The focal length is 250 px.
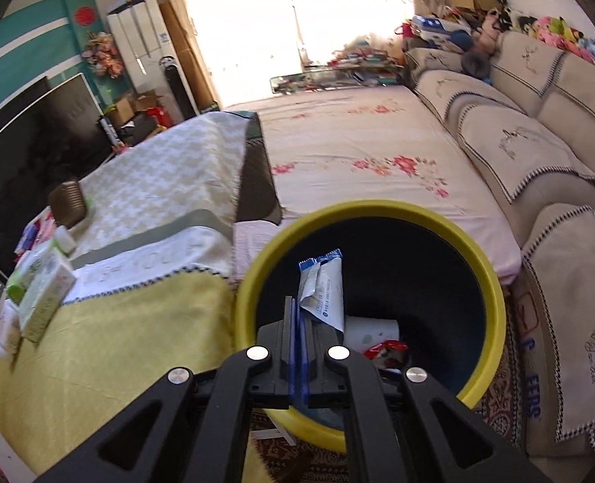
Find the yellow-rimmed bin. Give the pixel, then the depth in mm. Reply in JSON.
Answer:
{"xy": [494, 302], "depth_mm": 153}

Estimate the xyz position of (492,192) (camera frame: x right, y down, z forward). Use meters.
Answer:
(0.829, -0.210, 0.801)

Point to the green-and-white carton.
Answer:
(45,298)

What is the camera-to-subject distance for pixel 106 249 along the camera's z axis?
23.0cm

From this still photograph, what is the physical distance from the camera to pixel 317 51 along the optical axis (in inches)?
78.78

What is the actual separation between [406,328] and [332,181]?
0.818 metres

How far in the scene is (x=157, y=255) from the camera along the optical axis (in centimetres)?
20.3

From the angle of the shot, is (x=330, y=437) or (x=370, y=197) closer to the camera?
(x=330, y=437)

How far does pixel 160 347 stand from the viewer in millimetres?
142

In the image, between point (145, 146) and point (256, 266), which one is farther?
point (145, 146)

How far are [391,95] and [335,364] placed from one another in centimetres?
215.6

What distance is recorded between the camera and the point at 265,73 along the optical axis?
2.191 meters

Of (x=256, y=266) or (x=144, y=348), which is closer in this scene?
(x=144, y=348)

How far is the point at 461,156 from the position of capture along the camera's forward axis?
1.012 metres

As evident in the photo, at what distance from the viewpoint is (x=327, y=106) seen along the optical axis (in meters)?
1.655

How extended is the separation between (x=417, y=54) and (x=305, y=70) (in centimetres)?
116.8

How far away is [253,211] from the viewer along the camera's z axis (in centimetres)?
55.8

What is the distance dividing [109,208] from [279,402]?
1.207 feet

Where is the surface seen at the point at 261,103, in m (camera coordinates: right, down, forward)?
(-0.329, -1.287, 2.049)
